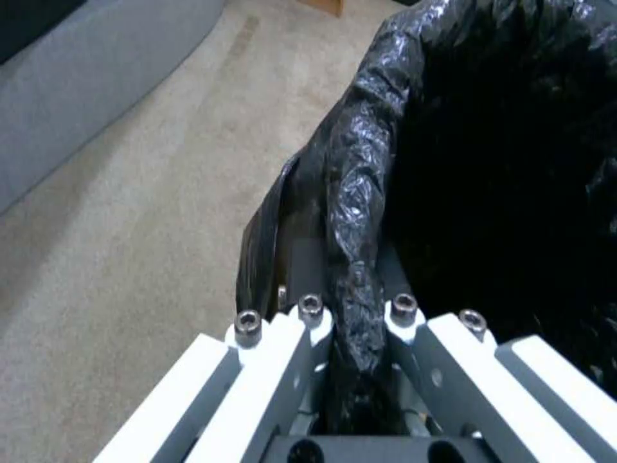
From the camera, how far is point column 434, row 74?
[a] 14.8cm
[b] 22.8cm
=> [a] 14.8cm
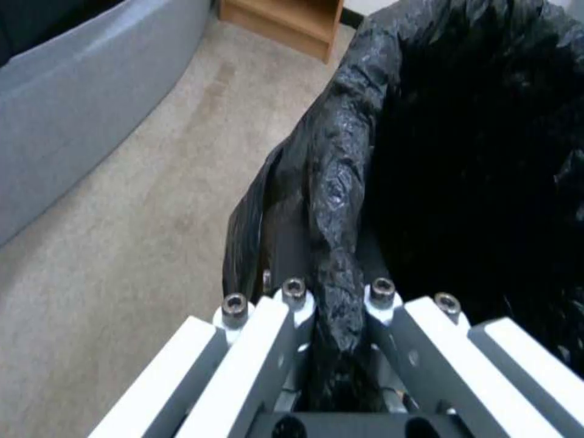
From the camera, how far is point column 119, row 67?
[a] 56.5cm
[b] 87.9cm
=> [a] 56.5cm
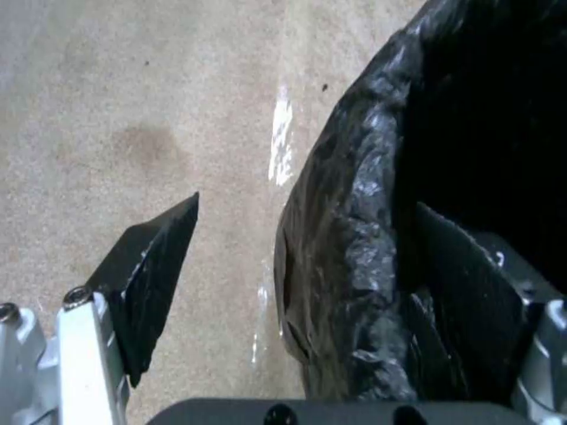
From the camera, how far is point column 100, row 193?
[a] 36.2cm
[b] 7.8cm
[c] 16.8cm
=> [a] 36.2cm
